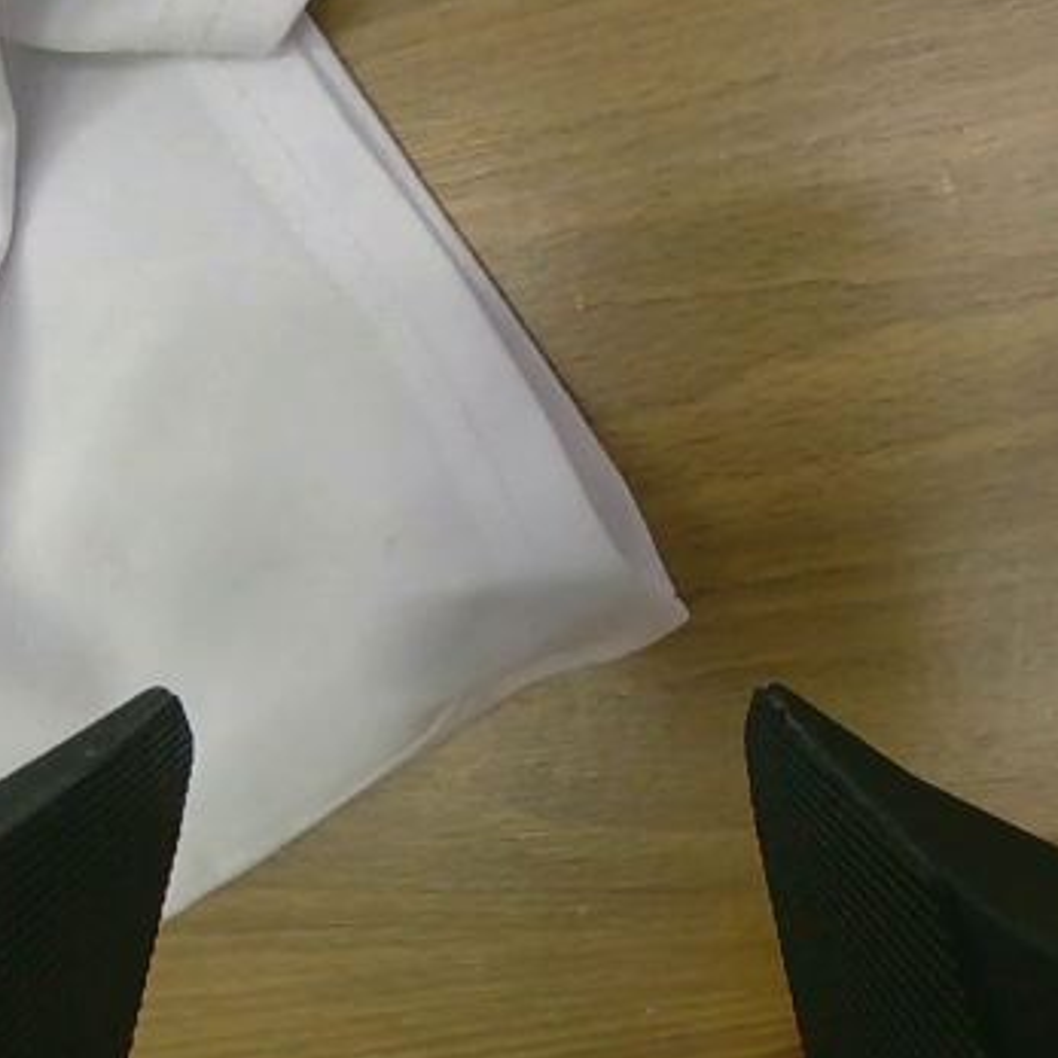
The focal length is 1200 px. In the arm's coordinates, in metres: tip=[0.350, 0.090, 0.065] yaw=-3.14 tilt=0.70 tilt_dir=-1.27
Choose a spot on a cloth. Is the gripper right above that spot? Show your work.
Cloth: pixel (16, 358)
Where the gripper would land: (545, 613)
Error right in the image ≈ -0.094 m
Error up in the image ≈ 0.042 m
Image right, in the arm's axes = (cos(yaw), sin(yaw)) = (cos(-3.14), sin(-3.14)) = (-1.000, -0.002)
Image up, in the arm's axes = (-sin(yaw), cos(yaw)) = (0.002, -1.000)
Move = error right * image right + error up * image up = -0.094 * (-1.000, -0.002) + 0.042 * (0.002, -1.000) = (0.094, -0.042) m
Goal = tip + move = (0.350, 0.090) + (0.094, -0.042) = (0.444, 0.048) m
Length of the move = sqrt(0.094^2 + (-0.042)^2) = 0.103 m
Lined up (within 0.02 m)? 0.103 >= 0.02, so no
